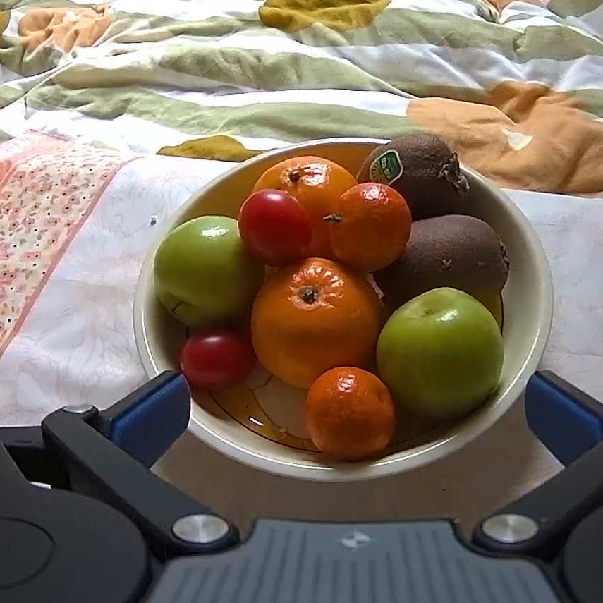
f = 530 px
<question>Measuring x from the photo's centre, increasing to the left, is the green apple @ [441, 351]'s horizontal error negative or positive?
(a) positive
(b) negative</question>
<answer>(b) negative</answer>
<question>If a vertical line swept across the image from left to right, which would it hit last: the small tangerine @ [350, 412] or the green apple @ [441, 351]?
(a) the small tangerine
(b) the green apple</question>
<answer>(b) the green apple</answer>
